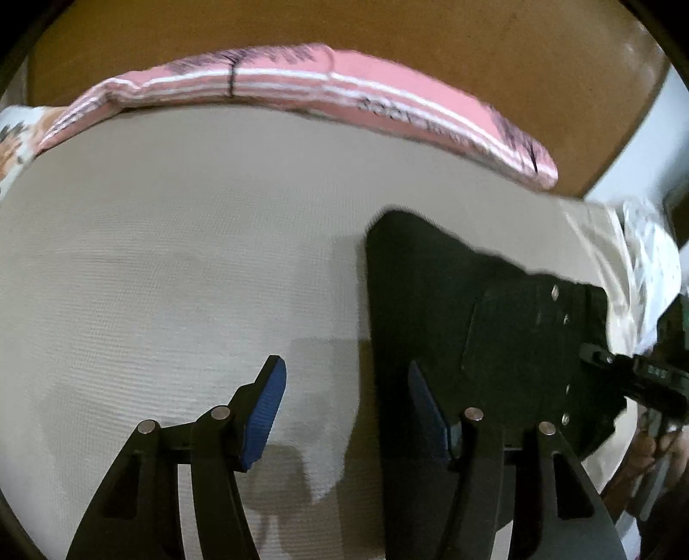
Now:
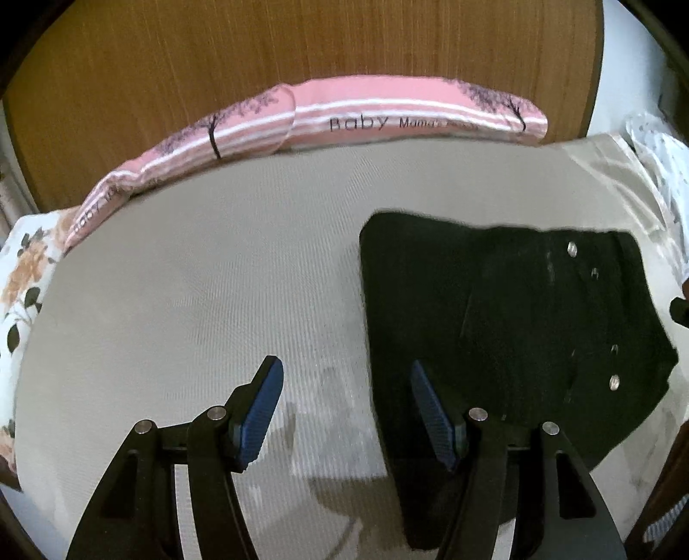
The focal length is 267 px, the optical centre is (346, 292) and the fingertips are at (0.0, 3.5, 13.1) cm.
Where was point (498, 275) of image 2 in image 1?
[497, 298]
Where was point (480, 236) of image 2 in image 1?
[482, 259]
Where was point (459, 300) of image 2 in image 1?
[461, 314]
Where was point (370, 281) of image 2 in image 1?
[378, 278]
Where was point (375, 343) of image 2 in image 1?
[377, 343]
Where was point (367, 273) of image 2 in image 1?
[374, 268]
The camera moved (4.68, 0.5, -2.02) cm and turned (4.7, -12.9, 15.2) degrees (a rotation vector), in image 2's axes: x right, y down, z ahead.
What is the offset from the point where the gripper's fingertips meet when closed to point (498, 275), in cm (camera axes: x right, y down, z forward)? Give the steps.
Same point in image 1: (497, 298)
Lens distortion: too large to triangulate
Depth by eye ≈ 16.4 cm
Right of the camera ≈ 10.5 cm
Down from the camera ≈ -1.2 cm
Offset = (right, down, depth) - fingertips = (10.5, -1.2, 16.4) - (0.0, 3.5, 13.1) = (10.5, -4.7, 3.3) cm
Between the fingers? no
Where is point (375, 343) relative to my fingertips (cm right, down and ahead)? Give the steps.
Same point in image 1: (377, 343)
Lens distortion: small
Without the rotation = (377, 343) rotated by (-4.7, 12.9, -15.2) degrees = (458, 351)
Disparity in x = 458 - 375 = 83 px
Pixels from centre = 458 - 346 = 112 px
Depth = (focal length * move right - pixels from centre * move ahead) / disparity = (267 * 4.68 - 112 * (-2.02)) / 83 = (1249.56 - (-226.24)) / 83 = 1475.8 / 83 = 17.8 cm
Right of the camera = (x - centre x) * depth / focal length = (375 - 346) * 17.8 / 267 = 1.9 cm
Down from the camera = (y - centre y) * depth / focal length = (343 - 292) * 17.8 / 267 = 3.4 cm
Offset = (right, down, depth) - fingertips = (1.9, 3.4, 17.8) - (0.0, 3.5, 13.1) = (1.9, -0.1, 4.7) cm
Between the fingers? no
